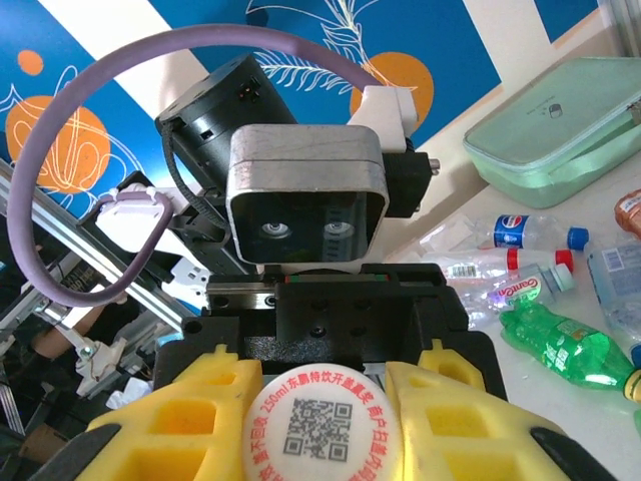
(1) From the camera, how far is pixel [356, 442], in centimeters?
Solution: 6.2 cm
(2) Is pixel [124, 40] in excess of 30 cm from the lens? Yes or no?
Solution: yes
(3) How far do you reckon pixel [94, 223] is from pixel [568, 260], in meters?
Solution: 0.568 m
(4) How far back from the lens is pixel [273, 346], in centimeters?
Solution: 16.0 cm
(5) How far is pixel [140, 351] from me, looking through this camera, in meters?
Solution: 1.330 m
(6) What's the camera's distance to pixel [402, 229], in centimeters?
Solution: 83.3 cm
